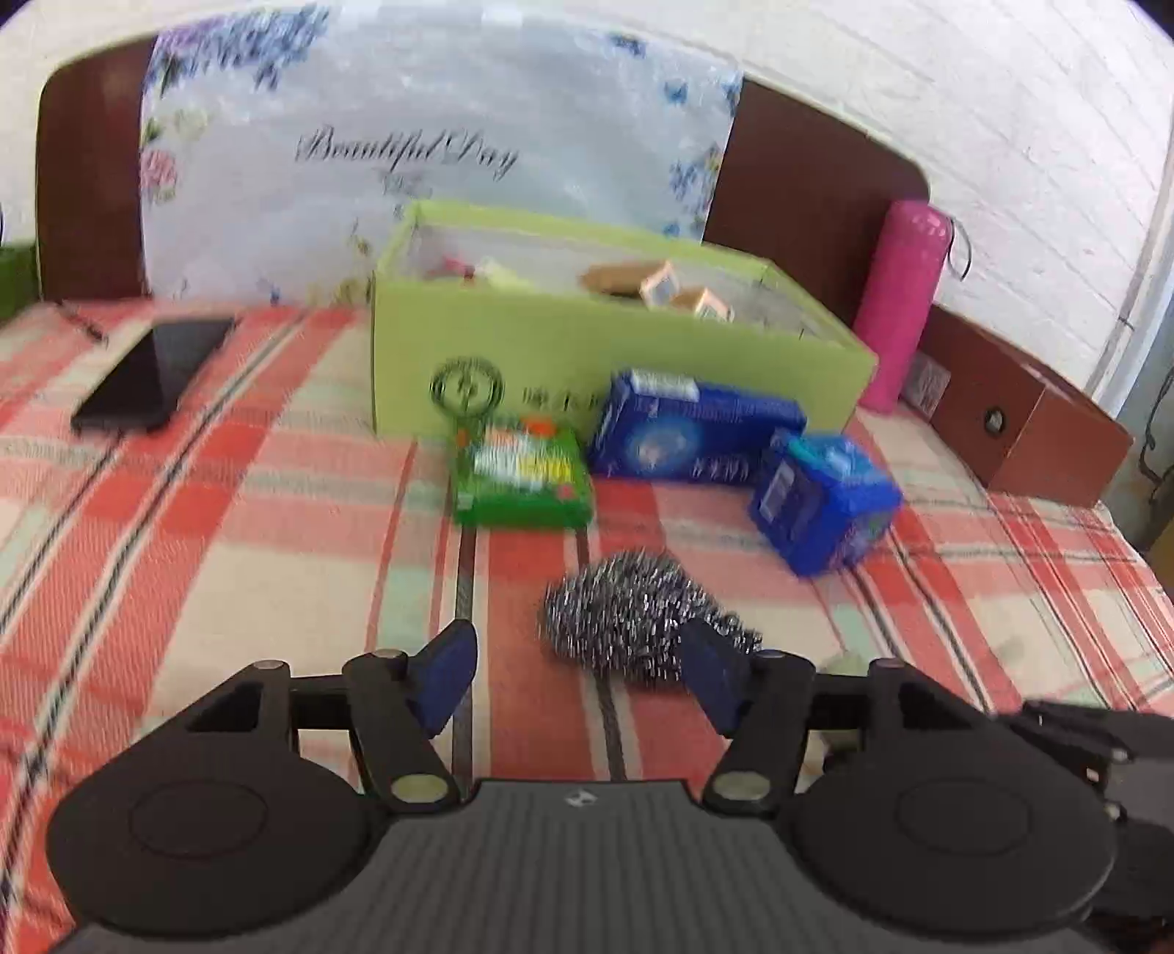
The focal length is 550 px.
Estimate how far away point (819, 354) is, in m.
0.272
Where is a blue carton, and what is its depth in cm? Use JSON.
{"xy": [666, 425], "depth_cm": 26.2}
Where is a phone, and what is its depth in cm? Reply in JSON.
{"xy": [140, 392], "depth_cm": 24.0}
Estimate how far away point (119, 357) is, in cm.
27.1
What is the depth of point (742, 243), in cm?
40.5
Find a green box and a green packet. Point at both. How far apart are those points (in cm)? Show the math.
Green box: pixel (458, 346), depth ≈ 24.0 cm
Green packet: pixel (515, 472), depth ≈ 24.1 cm
Offset in the image plane ≈ 6.4 cm
Depth offset = 24.1 - 24.0 = 0.1 cm
Distance = sqrt(offset in the image plane^2 + depth offset^2) = sqrt(6.4^2 + 0.1^2) = 6.4 cm
